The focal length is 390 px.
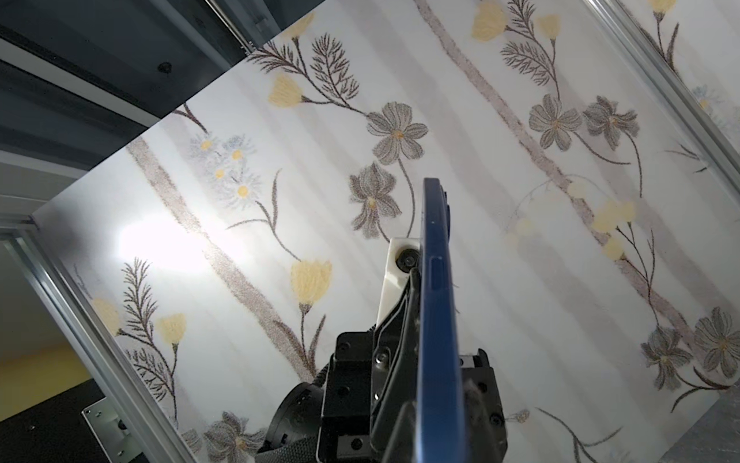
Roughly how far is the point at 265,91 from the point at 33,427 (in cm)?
59.3

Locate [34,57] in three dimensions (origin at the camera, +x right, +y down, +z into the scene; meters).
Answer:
(-1.273, -0.644, 1.750)

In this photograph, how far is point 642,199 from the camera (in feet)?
2.108

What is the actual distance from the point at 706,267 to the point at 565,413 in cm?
35.7

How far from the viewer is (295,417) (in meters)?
0.298

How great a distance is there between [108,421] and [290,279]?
376 mm

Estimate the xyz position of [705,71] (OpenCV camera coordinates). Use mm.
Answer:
(566, -253, 555)

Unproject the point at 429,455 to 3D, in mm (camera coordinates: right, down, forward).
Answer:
(11, 35, 68)

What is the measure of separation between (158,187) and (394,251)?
0.588m

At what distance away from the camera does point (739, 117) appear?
21.62 inches

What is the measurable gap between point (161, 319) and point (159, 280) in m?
0.060

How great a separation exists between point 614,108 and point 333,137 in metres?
0.523

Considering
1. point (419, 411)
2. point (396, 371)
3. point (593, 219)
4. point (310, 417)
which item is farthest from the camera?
point (593, 219)

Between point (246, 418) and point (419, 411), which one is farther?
point (246, 418)

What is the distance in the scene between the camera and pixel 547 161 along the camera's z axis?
669 millimetres

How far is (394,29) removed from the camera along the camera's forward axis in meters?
0.708

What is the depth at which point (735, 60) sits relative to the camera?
503 mm

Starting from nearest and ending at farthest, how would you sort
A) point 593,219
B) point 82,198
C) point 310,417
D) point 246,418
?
point 310,417 → point 593,219 → point 246,418 → point 82,198

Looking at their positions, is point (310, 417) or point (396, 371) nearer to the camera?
point (396, 371)

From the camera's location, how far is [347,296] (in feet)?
2.291

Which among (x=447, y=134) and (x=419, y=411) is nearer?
(x=419, y=411)

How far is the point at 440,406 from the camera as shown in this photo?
7.5 cm

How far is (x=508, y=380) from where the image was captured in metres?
0.665
